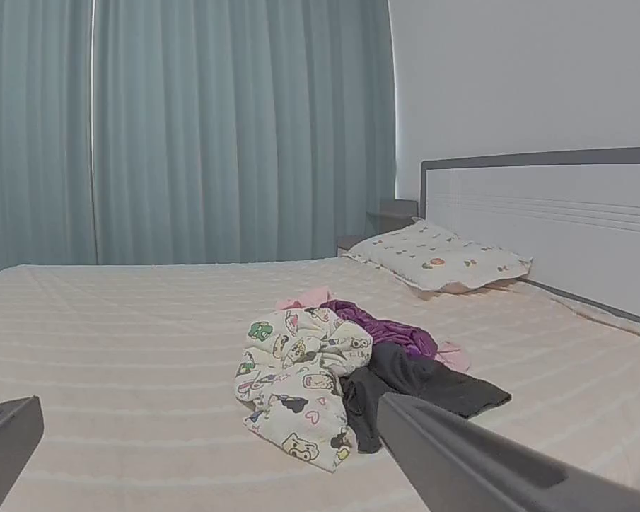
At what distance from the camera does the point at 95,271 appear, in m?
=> 1.332 m
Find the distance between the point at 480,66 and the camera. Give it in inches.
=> 55.6 in
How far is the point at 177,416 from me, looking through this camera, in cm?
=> 52.3 cm
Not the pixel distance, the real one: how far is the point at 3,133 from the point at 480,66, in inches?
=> 92.8 in
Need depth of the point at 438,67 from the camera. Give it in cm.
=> 167.0 cm
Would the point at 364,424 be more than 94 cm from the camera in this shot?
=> No
